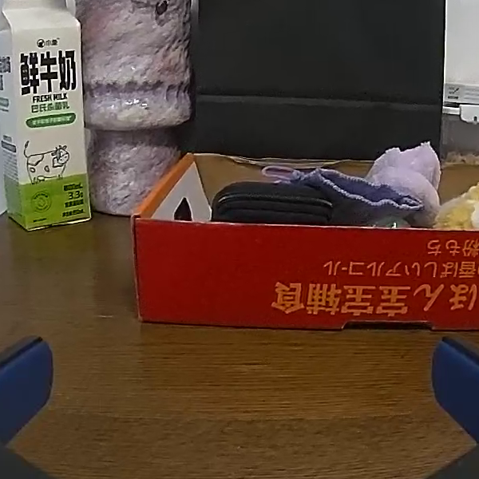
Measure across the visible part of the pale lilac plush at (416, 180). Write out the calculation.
Real size ≈ 5.0 cm
Opposite edges: (385, 152), (439, 200)
Apparent size = √((439 - 385)² + (200 - 152)²) = 72 px
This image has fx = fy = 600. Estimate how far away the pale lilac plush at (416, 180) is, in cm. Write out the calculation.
Distance from the camera = focal length × real size / apparent size = 600 × 5.0 / 72 = 41.7 cm
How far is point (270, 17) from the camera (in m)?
0.572
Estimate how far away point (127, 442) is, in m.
0.256
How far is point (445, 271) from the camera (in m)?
0.349
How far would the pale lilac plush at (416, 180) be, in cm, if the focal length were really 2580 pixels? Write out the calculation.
Distance from the camera = focal length × real size / apparent size = 2580 × 5.0 / 72 = 179.2 cm
